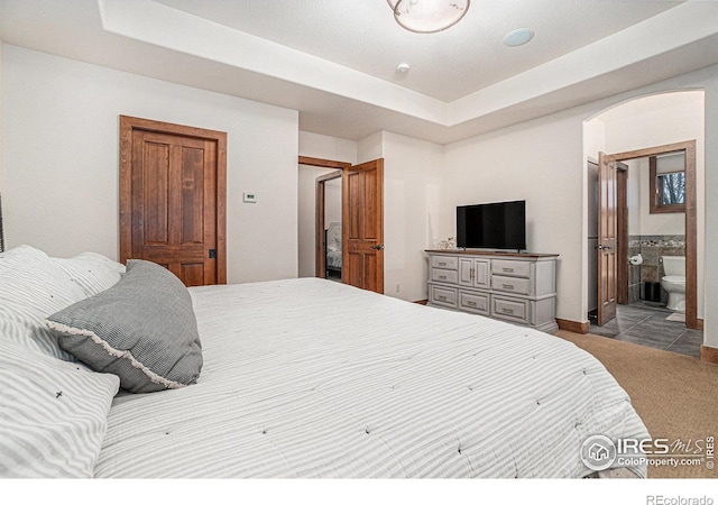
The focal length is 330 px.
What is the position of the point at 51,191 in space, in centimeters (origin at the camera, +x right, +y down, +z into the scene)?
(-249, -49, 265)

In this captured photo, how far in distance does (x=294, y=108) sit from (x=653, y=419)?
401cm

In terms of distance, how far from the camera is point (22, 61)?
8.35 feet

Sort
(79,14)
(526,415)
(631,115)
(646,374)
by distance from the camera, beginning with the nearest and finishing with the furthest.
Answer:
(526,415) → (79,14) → (646,374) → (631,115)

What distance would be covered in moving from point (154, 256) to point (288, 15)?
95.1 inches

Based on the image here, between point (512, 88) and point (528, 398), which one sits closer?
point (528, 398)

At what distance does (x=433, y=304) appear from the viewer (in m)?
4.81

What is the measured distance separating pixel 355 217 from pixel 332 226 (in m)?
2.31

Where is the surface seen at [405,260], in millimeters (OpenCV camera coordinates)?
(681, 123, 4805)

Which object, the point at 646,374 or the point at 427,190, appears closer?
the point at 646,374

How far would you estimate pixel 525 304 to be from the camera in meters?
3.70

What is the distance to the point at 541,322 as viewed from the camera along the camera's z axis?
12.2 ft

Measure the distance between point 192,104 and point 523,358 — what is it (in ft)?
11.6

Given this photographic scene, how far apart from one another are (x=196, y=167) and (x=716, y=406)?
4.46 m

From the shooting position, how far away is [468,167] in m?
4.86

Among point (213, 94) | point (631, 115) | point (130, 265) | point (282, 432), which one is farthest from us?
point (631, 115)

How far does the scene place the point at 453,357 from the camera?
3.47ft

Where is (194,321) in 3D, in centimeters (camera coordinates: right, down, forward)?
(-56, 23, 111)

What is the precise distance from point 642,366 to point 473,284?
1814 mm

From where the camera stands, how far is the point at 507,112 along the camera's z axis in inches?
152

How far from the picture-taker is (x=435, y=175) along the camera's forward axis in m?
5.16

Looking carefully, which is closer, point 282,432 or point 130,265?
point 282,432

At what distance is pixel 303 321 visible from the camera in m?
1.50
